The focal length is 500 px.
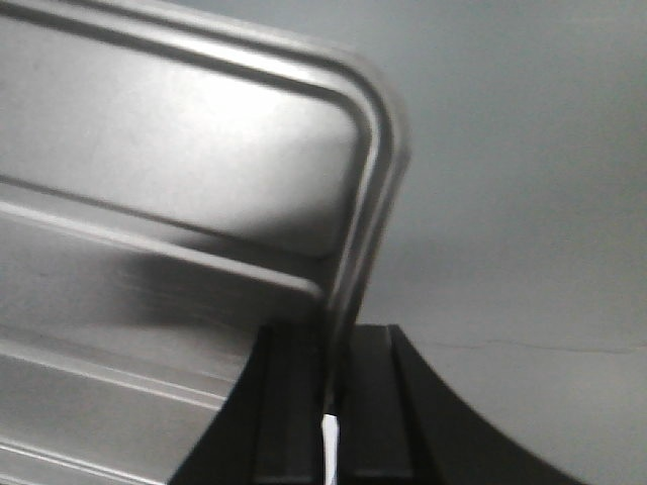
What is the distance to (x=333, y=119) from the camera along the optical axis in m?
0.110

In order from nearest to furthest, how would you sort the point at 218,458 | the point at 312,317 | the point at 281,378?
the point at 218,458
the point at 281,378
the point at 312,317

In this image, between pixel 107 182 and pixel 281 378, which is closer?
pixel 281 378

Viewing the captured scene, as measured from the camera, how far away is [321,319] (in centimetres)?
11.3

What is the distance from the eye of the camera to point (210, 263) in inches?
4.59

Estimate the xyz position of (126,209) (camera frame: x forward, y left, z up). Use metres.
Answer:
(0.119, 0.046, 0.003)

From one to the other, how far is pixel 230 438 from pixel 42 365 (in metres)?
0.087

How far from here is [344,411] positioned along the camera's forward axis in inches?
3.55

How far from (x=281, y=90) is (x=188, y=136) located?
0.080ft

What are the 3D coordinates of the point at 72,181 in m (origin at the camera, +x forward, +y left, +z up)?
(0.118, 0.059, 0.010)

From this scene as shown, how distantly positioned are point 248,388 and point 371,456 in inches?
0.98

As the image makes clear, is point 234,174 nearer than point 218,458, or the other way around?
point 218,458

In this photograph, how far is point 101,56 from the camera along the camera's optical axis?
109mm

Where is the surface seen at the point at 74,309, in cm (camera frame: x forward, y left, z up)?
(12.7, 6.3, -2.2)

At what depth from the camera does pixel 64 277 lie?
4.83 inches

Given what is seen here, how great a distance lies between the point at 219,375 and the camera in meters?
0.132

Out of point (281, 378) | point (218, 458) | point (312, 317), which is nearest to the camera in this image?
point (218, 458)

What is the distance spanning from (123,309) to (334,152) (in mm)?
65

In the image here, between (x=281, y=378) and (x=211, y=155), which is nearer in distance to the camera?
(x=281, y=378)

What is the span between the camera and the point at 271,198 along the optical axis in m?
0.118

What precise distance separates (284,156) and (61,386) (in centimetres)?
8.8

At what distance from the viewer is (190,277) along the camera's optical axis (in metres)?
0.117
